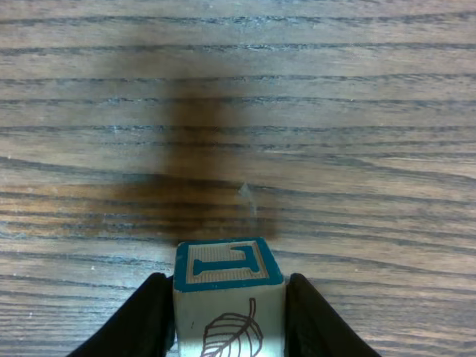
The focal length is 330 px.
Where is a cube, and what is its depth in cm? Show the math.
Position in the image: (228, 276)
Edges: (174, 297), (284, 297)
Size in the image = 284 − 174 = 110 px
Actual size ≈ 2.8 cm
Distance from the camera = focal length × actual size ÷ size in the image = 330 × 2.8 ÷ 110 = 8.4 cm
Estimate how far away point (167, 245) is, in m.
0.11
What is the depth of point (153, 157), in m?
0.10
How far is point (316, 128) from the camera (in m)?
0.10
